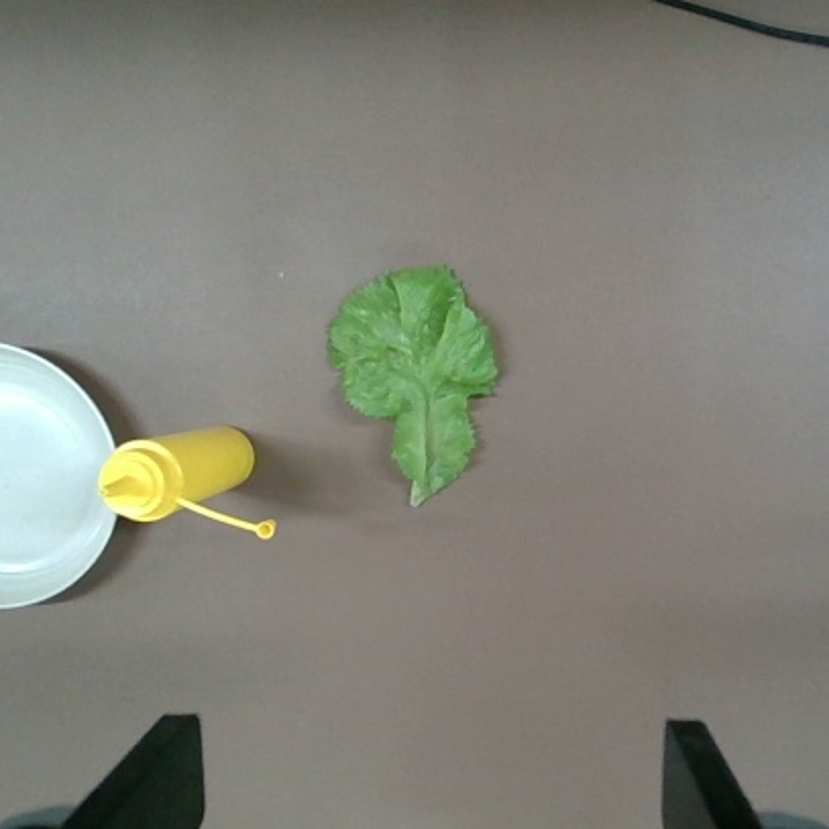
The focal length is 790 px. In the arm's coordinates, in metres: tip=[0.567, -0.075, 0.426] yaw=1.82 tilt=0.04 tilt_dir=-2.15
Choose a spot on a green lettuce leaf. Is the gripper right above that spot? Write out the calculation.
Green lettuce leaf: pixel (416, 367)
Spot straight below the gripper: (489, 482)
Gap right in the image ≈ -0.051 m
Gap up in the image ≈ 0.086 m
Image right, in the arm's axes = (cos(yaw), sin(yaw)) = (cos(1.82), sin(1.82)) = (-0.247, 0.969)
Image up, in the arm's axes = (-sin(yaw), cos(yaw)) = (-0.969, -0.247)
Move = gap right × image right + gap up × image up = -0.051 × (-0.247, 0.969) + 0.086 × (-0.969, -0.247) = (-0.071, -0.071) m
New position = tip + move = (0.567, -0.075) + (-0.071, -0.071) = (0.496, -0.146) m
Distance to move = √((-0.071)² + (-0.071)²) = 0.100 m
Lined up (within 0.02 m)? 0.100 ≥ 0.02, so no
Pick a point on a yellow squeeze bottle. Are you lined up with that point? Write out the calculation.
Yellow squeeze bottle: pixel (178, 471)
Spot straight below the gripper: (489, 482)
Gap right in the image ≈ -0.178 m
Gap up in the image ≈ 0.026 m
Image right, in the arm's axes = (cos(yaw), sin(yaw)) = (cos(1.82), sin(1.82)) = (-0.247, 0.969)
Image up, in the arm's axes = (-sin(yaw), cos(yaw)) = (-0.969, -0.247)
Move = gap right × image right + gap up × image up = -0.178 × (-0.247, 0.969) + 0.026 × (-0.969, -0.247) = (0.019, -0.179) m
New position = tip + move = (0.567, -0.075) + (0.019, -0.179) = (0.586, -0.254) m
Distance to move = √(0.019² + (-0.179)²) = 0.180 m
Lined up (within 0.02 m)? 0.180 ≥ 0.02, so no
